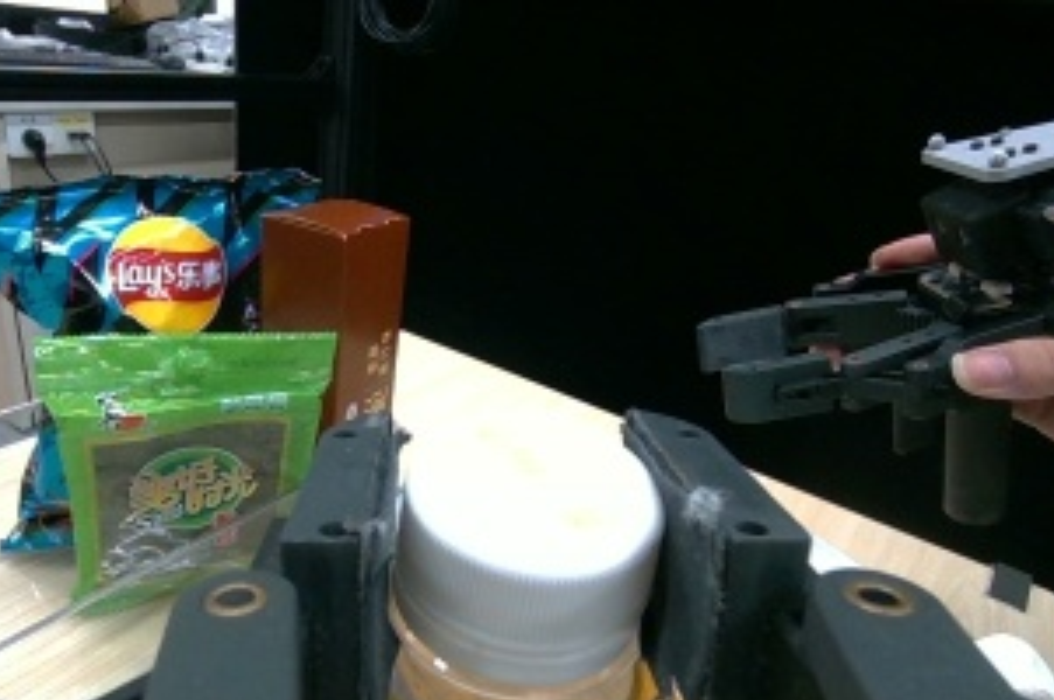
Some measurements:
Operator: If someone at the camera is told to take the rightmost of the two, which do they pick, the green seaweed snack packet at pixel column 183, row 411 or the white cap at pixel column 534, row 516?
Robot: the white cap
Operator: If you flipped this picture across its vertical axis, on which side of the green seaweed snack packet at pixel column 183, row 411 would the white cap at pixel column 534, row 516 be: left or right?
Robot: left
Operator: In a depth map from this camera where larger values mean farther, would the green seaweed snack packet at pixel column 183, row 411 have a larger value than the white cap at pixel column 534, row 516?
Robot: yes
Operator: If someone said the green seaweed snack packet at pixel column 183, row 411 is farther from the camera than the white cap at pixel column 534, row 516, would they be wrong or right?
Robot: right
